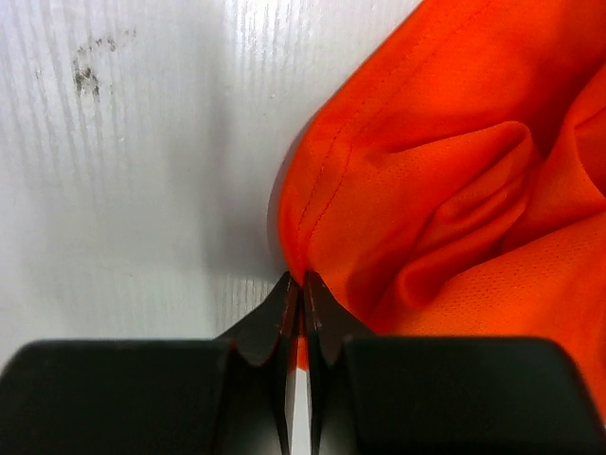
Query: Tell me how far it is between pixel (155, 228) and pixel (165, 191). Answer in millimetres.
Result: About 14 millimetres
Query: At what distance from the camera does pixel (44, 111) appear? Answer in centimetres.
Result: About 10.1 centimetres
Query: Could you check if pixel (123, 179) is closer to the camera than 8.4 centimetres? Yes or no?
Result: No
